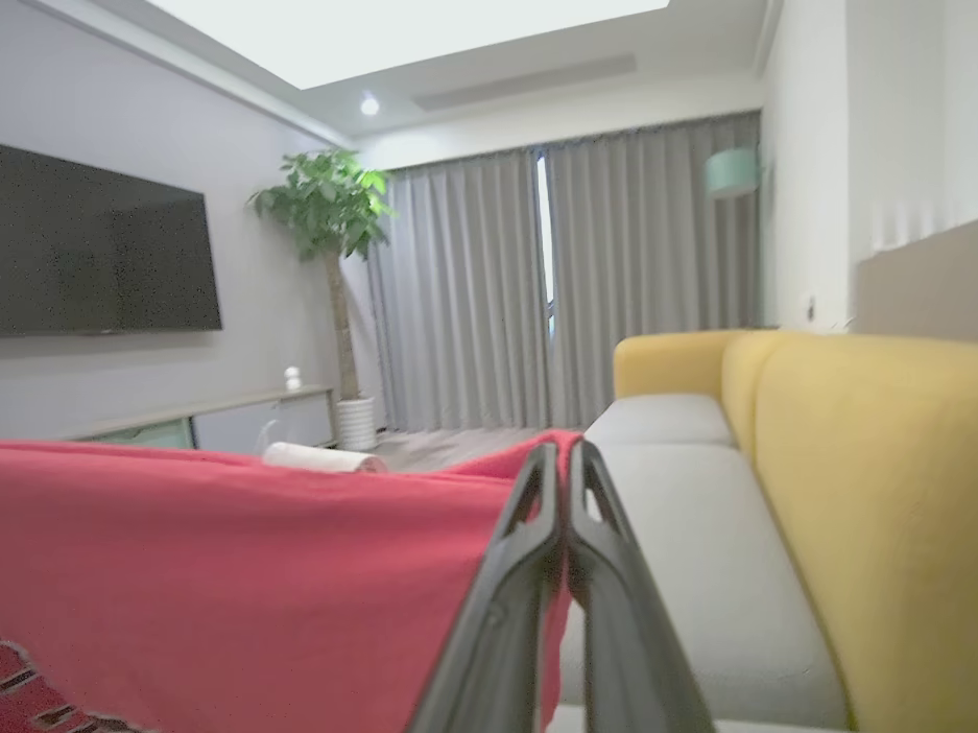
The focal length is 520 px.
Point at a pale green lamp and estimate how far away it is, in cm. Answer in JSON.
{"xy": [733, 165], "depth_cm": 280.6}
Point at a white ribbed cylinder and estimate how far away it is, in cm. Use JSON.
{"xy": [357, 424], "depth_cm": 340.8}
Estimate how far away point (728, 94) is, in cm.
318.0
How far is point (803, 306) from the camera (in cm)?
221.6
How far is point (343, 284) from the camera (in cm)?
340.3
